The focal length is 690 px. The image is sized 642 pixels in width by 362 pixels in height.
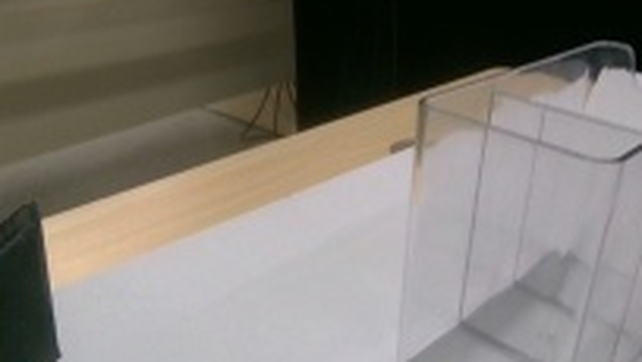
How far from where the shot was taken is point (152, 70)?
64.54 inches

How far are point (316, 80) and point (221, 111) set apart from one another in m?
0.860

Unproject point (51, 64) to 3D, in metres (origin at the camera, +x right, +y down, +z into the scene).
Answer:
(-0.571, -0.248, 1.442)

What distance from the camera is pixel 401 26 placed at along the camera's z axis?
156.9cm

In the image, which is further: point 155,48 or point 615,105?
point 155,48

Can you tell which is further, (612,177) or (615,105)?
(615,105)

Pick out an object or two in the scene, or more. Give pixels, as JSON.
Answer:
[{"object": "clear box", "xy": [552, 243]}]

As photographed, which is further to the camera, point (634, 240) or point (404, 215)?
point (404, 215)

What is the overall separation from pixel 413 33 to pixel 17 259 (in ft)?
5.044

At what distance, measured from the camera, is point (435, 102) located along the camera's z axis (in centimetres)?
20.7

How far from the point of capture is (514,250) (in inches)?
7.51

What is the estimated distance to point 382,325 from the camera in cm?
26.8

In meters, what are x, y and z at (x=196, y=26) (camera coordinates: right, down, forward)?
(-0.308, -0.382, 1.688)

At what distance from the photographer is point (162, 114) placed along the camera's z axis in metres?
1.702

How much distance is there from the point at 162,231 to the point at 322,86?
118.2 centimetres

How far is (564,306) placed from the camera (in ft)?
0.615

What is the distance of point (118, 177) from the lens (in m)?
1.842

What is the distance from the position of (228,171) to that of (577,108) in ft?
0.781
